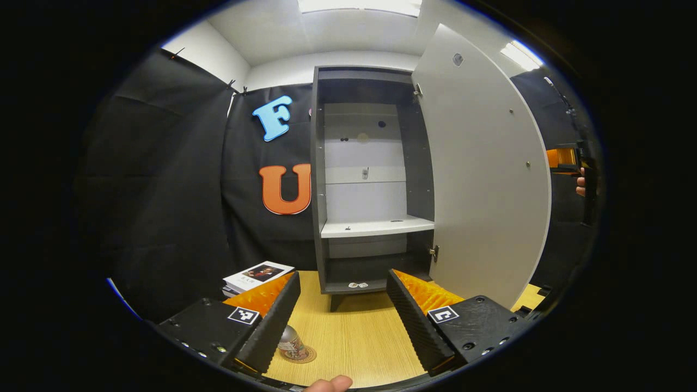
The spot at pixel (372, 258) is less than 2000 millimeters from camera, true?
yes
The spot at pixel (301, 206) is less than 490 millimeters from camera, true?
no
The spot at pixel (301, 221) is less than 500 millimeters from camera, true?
no
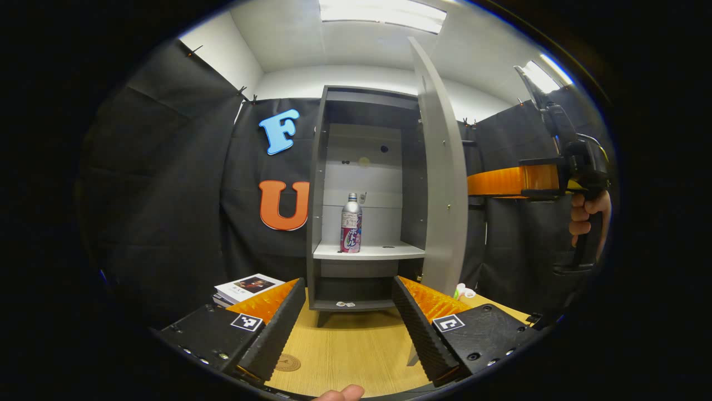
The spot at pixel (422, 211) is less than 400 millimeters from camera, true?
no
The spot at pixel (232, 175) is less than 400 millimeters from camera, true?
no
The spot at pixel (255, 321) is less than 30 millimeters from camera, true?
no
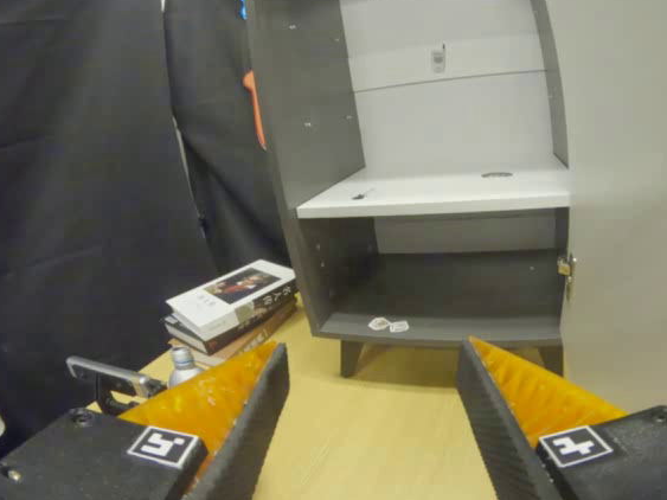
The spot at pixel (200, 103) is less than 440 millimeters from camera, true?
no
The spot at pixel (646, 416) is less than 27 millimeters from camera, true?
no
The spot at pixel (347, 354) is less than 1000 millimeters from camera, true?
yes
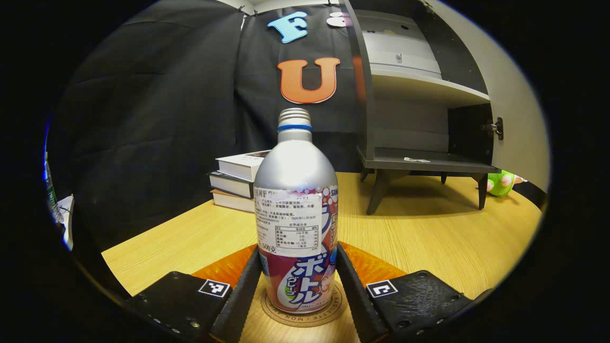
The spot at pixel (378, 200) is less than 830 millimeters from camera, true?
yes
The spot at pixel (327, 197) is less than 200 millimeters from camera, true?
yes
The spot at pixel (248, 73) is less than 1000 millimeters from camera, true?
yes
